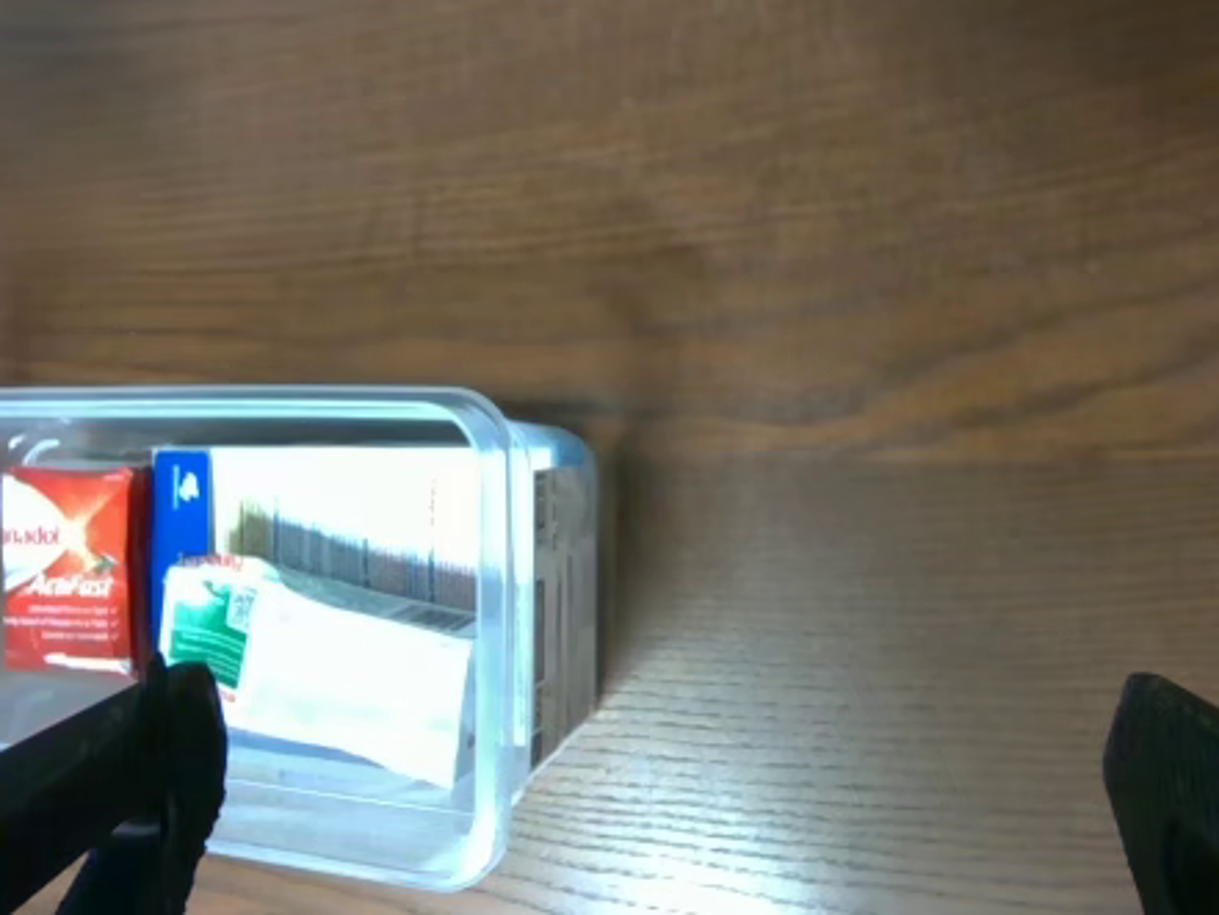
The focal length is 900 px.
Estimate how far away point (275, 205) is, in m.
0.374
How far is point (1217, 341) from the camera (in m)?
0.270
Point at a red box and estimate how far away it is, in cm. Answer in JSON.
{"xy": [73, 510], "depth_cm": 32.8}
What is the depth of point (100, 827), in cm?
7.6
